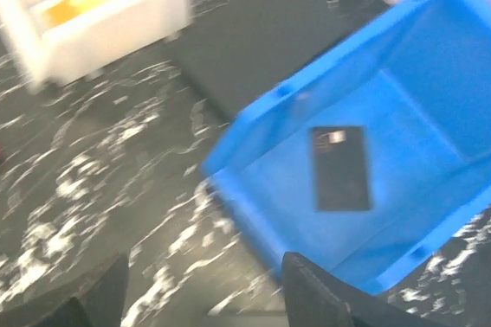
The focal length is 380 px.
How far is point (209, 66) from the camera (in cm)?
36.0
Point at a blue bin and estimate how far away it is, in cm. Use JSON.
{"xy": [460, 101], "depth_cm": 33.1}
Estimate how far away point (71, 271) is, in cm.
34.3
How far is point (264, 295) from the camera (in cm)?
34.2
